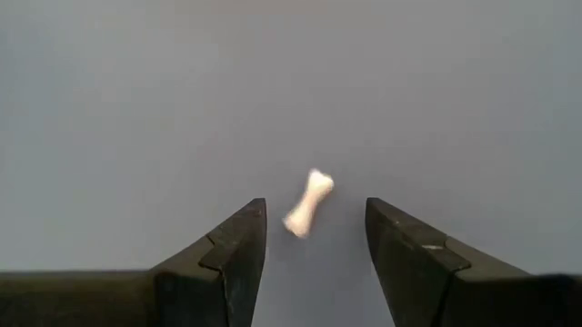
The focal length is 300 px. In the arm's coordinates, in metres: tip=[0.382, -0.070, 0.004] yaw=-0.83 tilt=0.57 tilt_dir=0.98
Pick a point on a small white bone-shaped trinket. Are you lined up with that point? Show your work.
Small white bone-shaped trinket: at (309, 203)
Going straight down, the gripper lands at: (319, 212)
Error right in the picture ≈ -0.004 m
Error up in the picture ≈ 0.003 m
Picture right, in the arm's axes = (cos(yaw), sin(yaw)) = (cos(-0.83), sin(-0.83)) = (0.675, -0.738)
Picture up, in the arm's axes = (-sin(yaw), cos(yaw)) = (0.738, 0.675)
Move = error right × picture right + error up × picture up = -0.004 × (0.675, -0.738) + 0.003 × (0.738, 0.675) = (0.000, 0.005) m
Target = tip + move = (0.382, -0.070) + (0.000, 0.005) = (0.382, -0.065) m
Length of the move = √(0.000² + 0.005²) = 0.005 m
Lined up (within 0.02 m)? 0.005 < 0.02, so yes
